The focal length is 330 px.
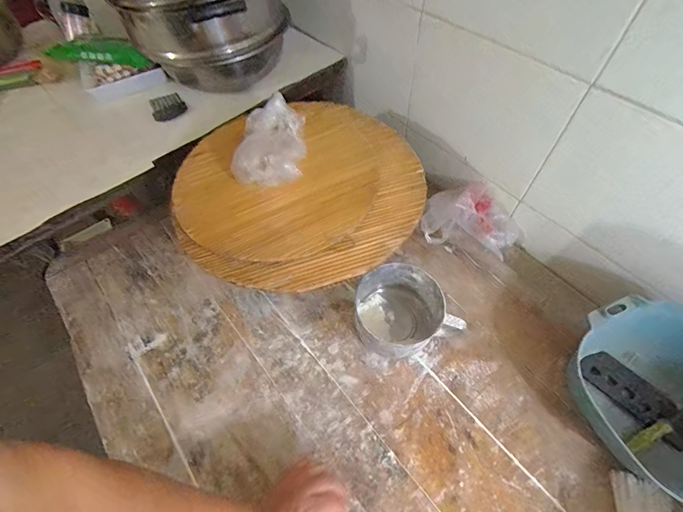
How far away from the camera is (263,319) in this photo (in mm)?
614

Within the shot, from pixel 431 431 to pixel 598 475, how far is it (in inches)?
9.38

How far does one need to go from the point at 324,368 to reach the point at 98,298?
47.9 cm

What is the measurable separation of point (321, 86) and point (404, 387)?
2.508 ft

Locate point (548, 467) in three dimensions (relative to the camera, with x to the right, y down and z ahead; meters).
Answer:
(0.307, 0.313, 0.487)

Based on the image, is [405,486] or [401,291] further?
[401,291]

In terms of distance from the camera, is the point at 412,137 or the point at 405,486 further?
the point at 412,137

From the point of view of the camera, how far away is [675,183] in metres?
0.46

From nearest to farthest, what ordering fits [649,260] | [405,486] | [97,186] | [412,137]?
[405,486], [649,260], [97,186], [412,137]

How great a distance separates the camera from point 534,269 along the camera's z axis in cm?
68.4

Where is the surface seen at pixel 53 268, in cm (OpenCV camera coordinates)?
(-58.7, 2.6, 67.0)

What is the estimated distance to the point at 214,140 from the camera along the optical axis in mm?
630

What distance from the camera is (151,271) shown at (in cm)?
67.8

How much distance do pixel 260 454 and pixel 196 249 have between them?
0.34 meters

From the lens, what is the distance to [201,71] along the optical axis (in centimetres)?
70.8

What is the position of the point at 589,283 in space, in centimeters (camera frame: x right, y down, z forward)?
(48.3, 5.4, 64.2)

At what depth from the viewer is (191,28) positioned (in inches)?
23.78

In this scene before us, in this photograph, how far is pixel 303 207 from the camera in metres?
0.55

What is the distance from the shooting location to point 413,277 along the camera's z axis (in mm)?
581

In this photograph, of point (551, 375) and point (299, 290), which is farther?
point (551, 375)

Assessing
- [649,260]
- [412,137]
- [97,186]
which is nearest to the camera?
[649,260]

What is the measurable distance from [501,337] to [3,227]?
40.83 inches

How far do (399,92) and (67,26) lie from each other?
2.744 feet
